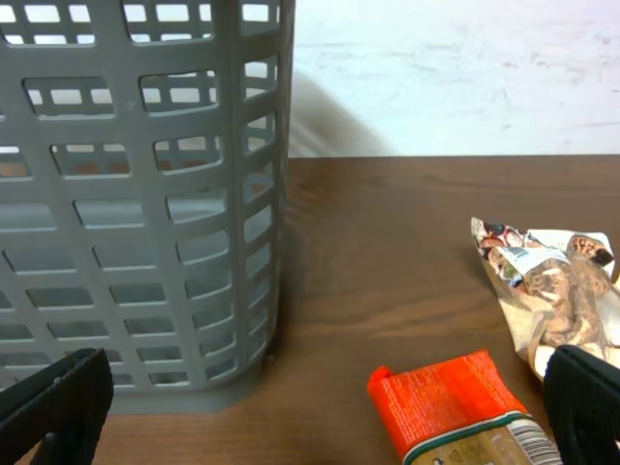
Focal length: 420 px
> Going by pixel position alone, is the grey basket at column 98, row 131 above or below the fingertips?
above
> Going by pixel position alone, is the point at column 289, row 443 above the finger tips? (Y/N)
N
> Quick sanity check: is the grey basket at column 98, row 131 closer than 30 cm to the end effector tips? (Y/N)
Y
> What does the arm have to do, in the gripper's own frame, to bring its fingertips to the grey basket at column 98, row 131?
7.7 cm to the left, 4.3 cm up, 7.0 cm forward
